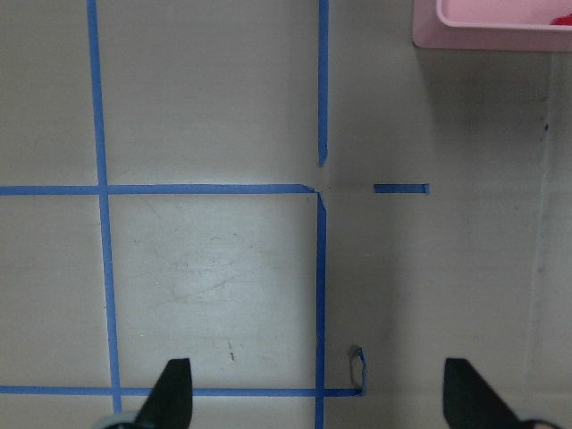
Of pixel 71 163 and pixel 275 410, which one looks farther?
pixel 275 410

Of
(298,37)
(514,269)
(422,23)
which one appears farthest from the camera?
(514,269)

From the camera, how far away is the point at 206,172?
0.452 meters

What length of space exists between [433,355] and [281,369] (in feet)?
0.576

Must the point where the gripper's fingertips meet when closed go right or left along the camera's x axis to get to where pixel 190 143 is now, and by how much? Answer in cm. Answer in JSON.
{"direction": "left", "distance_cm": 11.8}

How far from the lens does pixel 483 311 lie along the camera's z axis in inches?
18.52

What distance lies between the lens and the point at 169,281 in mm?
471

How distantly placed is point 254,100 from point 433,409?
1.349ft

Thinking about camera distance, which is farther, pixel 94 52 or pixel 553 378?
pixel 553 378

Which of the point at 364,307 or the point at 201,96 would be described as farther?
the point at 364,307

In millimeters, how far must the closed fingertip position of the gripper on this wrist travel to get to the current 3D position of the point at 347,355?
341

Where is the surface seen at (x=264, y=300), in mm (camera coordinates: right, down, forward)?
(-28, 96, 472)

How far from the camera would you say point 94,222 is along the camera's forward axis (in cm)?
46.1

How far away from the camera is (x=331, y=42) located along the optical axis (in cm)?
43.1

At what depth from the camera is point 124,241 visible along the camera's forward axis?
0.464 meters

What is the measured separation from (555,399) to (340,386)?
9.96 inches

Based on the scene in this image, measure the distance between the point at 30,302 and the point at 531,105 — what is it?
595 millimetres

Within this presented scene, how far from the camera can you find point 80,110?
17.48 inches

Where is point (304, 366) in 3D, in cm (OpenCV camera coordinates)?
(1.9, 17.6, 48.3)

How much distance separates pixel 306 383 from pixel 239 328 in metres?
0.102

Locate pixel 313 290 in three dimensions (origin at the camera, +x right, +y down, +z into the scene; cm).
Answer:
(2.8, 8.5, 47.0)

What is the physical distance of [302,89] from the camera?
0.438 m

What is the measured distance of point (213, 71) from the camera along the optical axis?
0.437 metres

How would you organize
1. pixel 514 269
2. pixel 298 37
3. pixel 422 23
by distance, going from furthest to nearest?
pixel 514 269
pixel 298 37
pixel 422 23

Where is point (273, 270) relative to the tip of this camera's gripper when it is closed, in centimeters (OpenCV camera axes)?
(-2.9, 0.4, 30.7)

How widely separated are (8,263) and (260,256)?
0.287 meters

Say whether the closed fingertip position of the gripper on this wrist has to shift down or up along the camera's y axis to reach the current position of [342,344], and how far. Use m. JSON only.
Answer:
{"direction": "down", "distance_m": 0.091}
